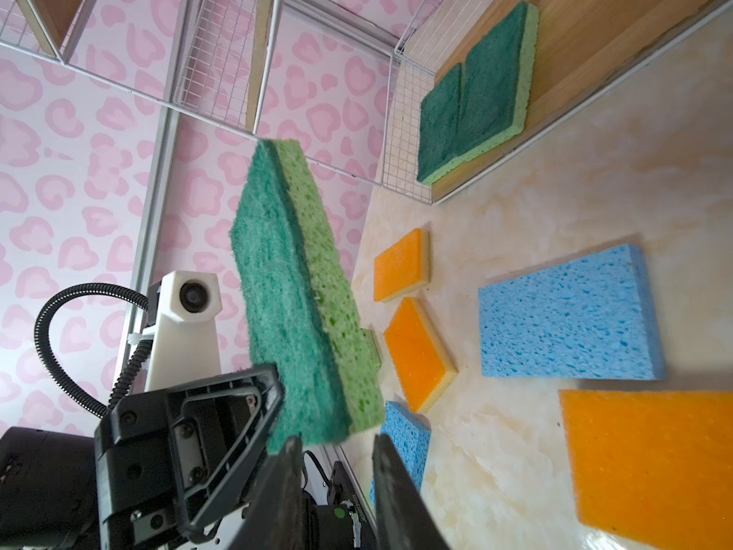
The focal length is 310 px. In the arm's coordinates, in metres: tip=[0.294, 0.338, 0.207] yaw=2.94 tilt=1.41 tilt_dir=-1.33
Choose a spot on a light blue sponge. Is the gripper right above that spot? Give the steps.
Light blue sponge: at (568, 319)
Going straight down, the gripper lands at: (679, 471)
Gap right in the image: about -0.019 m
Gap up in the image: about 0.086 m
Image right, in the arm's axes = (cos(yaw), sin(yaw)) = (cos(2.94), sin(2.94)) = (-0.980, 0.200)
Image up, in the arm's axes = (-sin(yaw), cos(yaw)) = (-0.200, -0.980)
Move = gap right * image right + gap up * image up = -0.019 * (-0.980, 0.200) + 0.086 * (-0.200, -0.980) = (0.001, -0.088) m
Goal = tip + move = (0.294, 0.338) + (0.001, -0.088) = (0.295, 0.250) m
Length of the move = sqrt(0.001^2 + (-0.088)^2) = 0.088 m
Lined up (within 0.02 m)? 0.088 >= 0.02, so no
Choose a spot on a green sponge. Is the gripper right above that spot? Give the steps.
Green sponge: at (305, 333)
Going straight down, the gripper lands at: (679, 471)
Gap right in the image: about -0.006 m
Gap up in the image: about 0.039 m
Image right, in the arm's axes = (cos(yaw), sin(yaw)) = (cos(2.94), sin(2.94)) = (-0.980, 0.200)
Image up, in the arm's axes = (-sin(yaw), cos(yaw)) = (-0.200, -0.980)
Move = gap right * image right + gap up * image up = -0.006 * (-0.980, 0.200) + 0.039 * (-0.200, -0.980) = (-0.002, -0.039) m
Goal = tip + move = (0.294, 0.338) + (-0.002, -0.039) = (0.292, 0.299) m
Length of the move = sqrt((-0.002)^2 + (-0.039)^2) = 0.039 m
Lined up (within 0.02 m)? 0.039 >= 0.02, so no
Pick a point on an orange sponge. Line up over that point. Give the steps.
Orange sponge: at (424, 367)
Going straight down, the gripper lands at: (679, 471)
Gap right in the image: about -0.172 m
Gap up in the image: about 0.108 m
Image right, in the arm's axes = (cos(yaw), sin(yaw)) = (cos(2.94), sin(2.94)) = (-0.980, 0.200)
Image up, in the arm's axes = (-sin(yaw), cos(yaw)) = (-0.200, -0.980)
Move = gap right * image right + gap up * image up = -0.172 * (-0.980, 0.200) + 0.108 * (-0.200, -0.980) = (0.147, -0.140) m
Goal = tip + move = (0.294, 0.338) + (0.147, -0.140) = (0.441, 0.198) m
Length of the move = sqrt(0.147^2 + (-0.140)^2) = 0.203 m
Lined up to begin with (within 0.02 m)? 0.203 >= 0.02, so no
